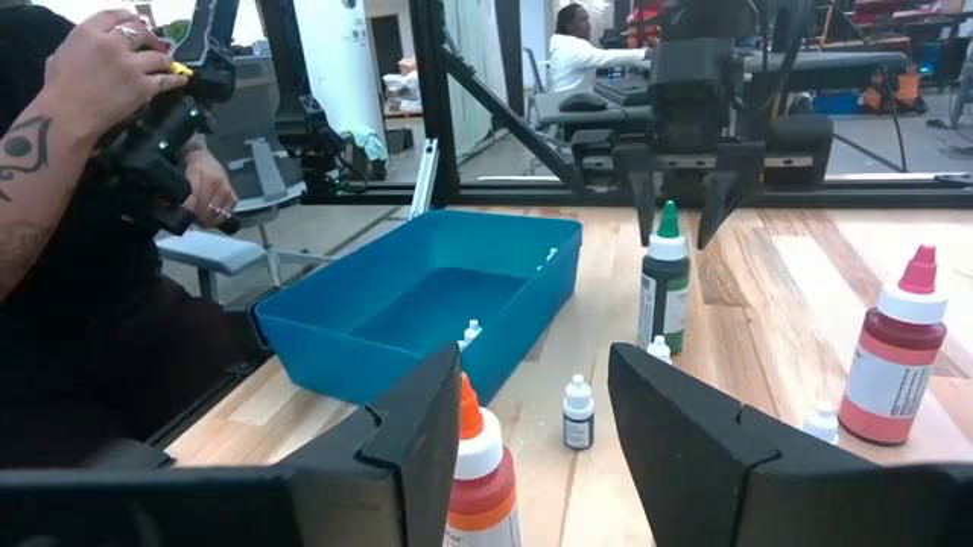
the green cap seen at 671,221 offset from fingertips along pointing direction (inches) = 9.3
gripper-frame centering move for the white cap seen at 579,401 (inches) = right: 1.8, down: 4.7
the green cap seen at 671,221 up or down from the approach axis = down
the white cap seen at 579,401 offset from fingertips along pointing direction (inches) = 6.2
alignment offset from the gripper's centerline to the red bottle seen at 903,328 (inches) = right: 8.4, down: 2.5
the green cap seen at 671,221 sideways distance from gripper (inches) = right: 4.6
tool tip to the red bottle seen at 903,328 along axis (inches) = 5.5
